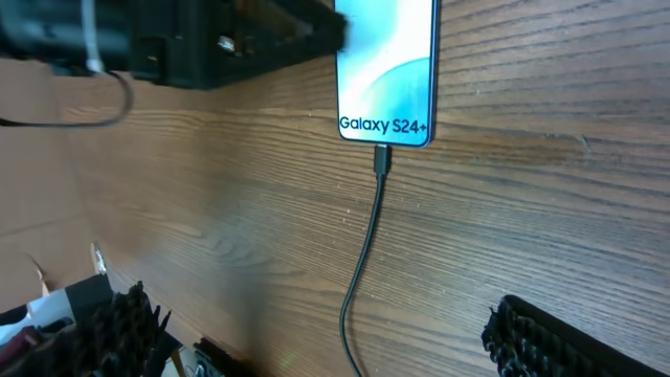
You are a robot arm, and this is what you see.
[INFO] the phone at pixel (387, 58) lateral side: Right
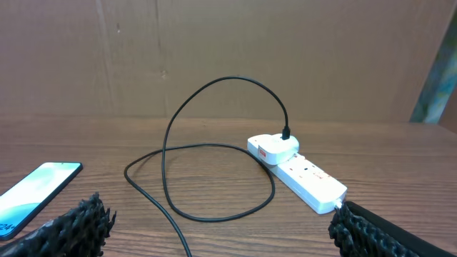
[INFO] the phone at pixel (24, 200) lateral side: Left
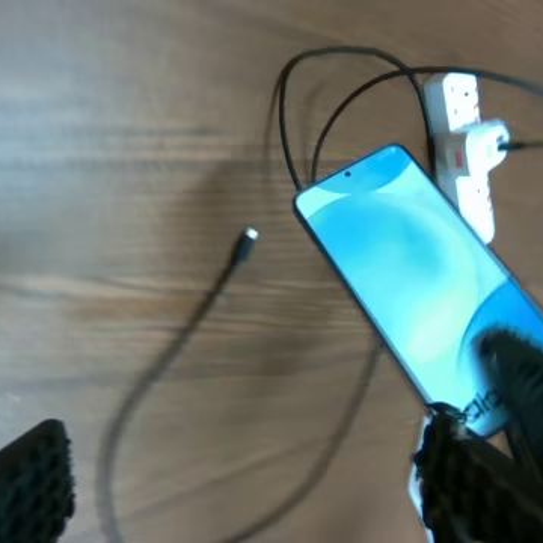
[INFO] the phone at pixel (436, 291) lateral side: Right
